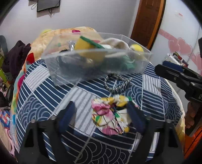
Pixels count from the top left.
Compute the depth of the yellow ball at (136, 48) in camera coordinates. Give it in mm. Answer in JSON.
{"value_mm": 181}
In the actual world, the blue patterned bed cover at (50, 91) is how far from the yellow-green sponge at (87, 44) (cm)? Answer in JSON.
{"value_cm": 11.4}
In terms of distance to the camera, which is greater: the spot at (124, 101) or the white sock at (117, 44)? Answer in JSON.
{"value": "white sock at (117, 44)"}
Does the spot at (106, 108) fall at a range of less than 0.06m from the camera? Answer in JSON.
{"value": false}
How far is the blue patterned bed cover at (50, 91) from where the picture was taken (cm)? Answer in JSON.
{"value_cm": 13.2}
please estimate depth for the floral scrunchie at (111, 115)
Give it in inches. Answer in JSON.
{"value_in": 3.9}
